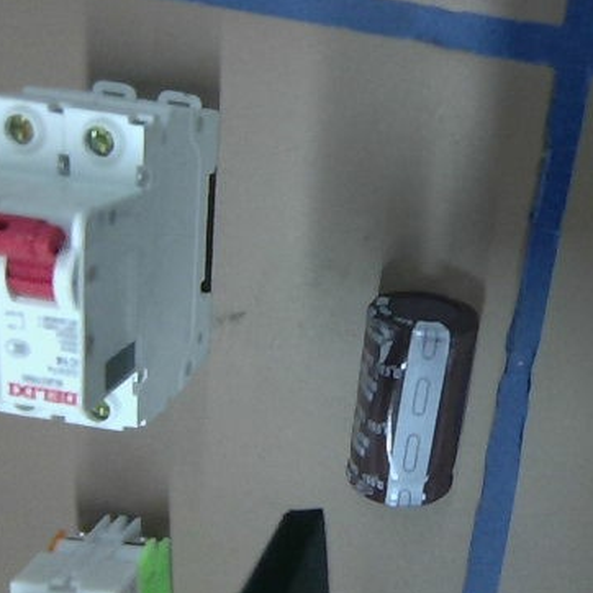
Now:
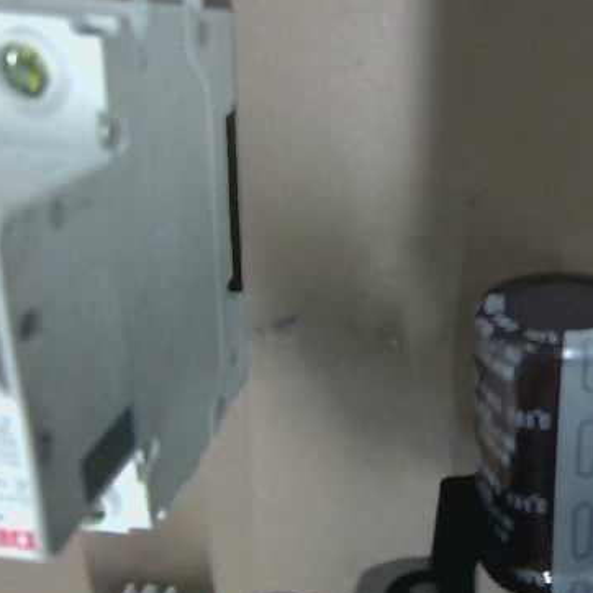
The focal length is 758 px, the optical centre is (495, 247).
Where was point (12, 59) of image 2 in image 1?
[93, 134]
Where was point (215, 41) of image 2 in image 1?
[207, 129]
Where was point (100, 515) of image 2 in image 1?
[107, 413]
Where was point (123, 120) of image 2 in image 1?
[150, 171]
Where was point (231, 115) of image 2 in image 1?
[213, 174]
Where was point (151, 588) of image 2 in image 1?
[122, 518]
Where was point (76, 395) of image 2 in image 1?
[108, 320]
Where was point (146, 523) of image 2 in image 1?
[135, 424]
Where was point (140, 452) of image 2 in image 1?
[136, 374]
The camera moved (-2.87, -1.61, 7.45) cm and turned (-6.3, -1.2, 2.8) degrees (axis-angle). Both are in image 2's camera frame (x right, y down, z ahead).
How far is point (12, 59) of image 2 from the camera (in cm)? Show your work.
Same point in image 1: (93, 134)
Lens distortion: small
Corrected for the turn = (93, 134) rotated by (6.3, 1.2, -2.8) degrees = (98, 69)
Shift in x = 98 - 12 = 86 px
Pixels from centre = 98 - 495 = -397 px
Depth = (focal length × move right - pixels from centre × move ahead) / shift = (758 × (-2.87) - (-397) × 7.45) / 86 = (-2175.46 - (-2957.65)) / 86 = 782.19 / 86 = 9.1 cm
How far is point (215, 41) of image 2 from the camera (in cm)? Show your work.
Same point in image 1: (207, 129)
Lens distortion: small
Corrected for the turn = (207, 129) rotated by (6.3, 1.2, -2.8) degrees = (211, 57)
Shift in y = 57 - 41 = 16 px
Pixels from centre = 57 - 247 = -190 px
Depth = (focal length × move down - pixels from centre × move ahead) / shift = (758 × (-1.61) - (-190) × 7.45) / 16 = (-1220.38 - (-1415.5)) / 16 = 195.12 / 16 = 12.2 cm
